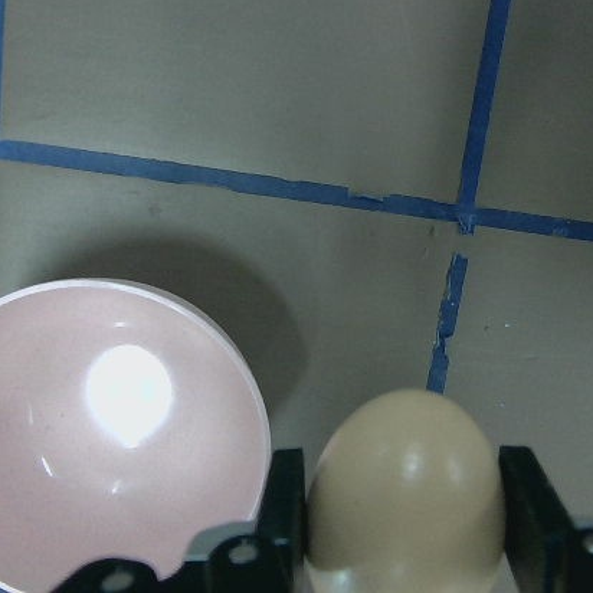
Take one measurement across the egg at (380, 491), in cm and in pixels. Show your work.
Real span ≈ 4.1 cm
Opposite edges: (310, 491), (501, 491)
Span in pixels = 501 - 310 = 191 px
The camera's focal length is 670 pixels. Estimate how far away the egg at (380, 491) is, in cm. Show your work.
Depth = focal length × real span / span in pixels = 670 × 4.1 / 191 = 14.4 cm
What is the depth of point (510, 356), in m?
0.363
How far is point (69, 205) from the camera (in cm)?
32.9
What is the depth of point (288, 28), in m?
0.323
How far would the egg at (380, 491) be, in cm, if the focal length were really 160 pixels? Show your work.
Depth = focal length × real span / span in pixels = 160 × 4.1 / 191 = 3.4 cm
